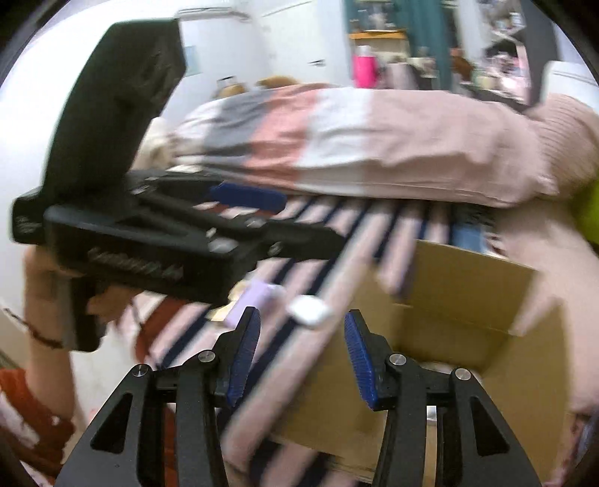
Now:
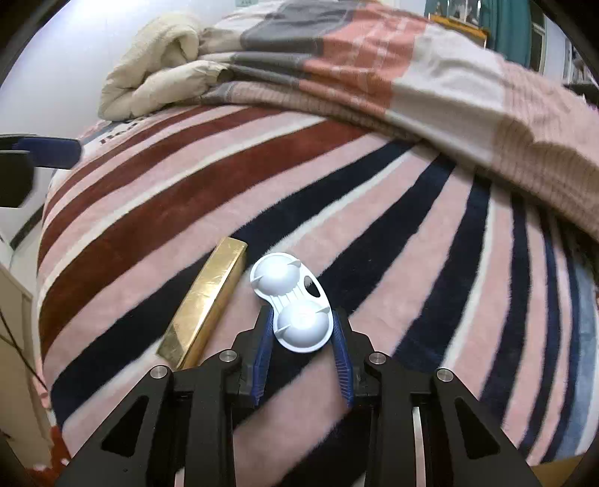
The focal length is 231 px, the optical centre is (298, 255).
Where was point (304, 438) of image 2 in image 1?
[264, 334]
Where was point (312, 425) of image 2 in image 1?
[266, 329]
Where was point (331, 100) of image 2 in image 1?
[264, 184]
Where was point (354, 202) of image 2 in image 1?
hidden
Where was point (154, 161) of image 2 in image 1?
hidden
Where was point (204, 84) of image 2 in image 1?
hidden
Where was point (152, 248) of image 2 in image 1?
hidden
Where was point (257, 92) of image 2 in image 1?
hidden
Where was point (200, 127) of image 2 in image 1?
hidden
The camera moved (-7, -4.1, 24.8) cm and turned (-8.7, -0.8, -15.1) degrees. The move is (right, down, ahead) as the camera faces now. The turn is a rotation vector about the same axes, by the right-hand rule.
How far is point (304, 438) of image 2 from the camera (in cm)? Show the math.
Same point in image 1: (264, 334)
Lens distortion: too large to triangulate
Depth by eye ≈ 8.8 cm
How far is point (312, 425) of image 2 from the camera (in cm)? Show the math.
Same point in image 1: (266, 329)
Lens distortion: too large to triangulate
Depth by eye ≈ 9.3 cm
